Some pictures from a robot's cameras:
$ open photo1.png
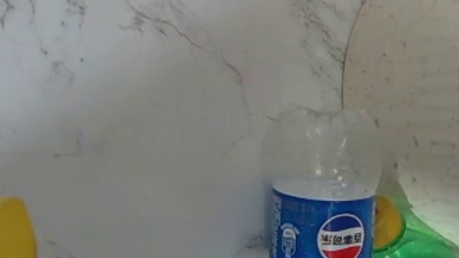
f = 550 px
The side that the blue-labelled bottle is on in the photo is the right.
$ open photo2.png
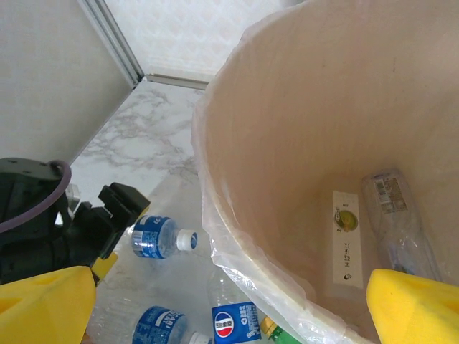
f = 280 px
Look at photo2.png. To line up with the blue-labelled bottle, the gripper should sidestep left.
